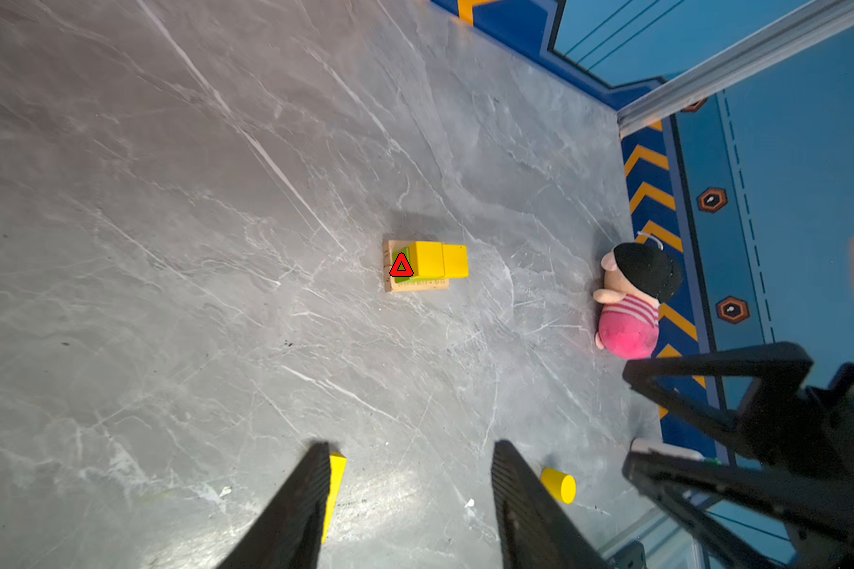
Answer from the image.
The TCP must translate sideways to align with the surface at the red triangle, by 8 millimetres left.
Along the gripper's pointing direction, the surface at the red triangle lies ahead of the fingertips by 225 millimetres.
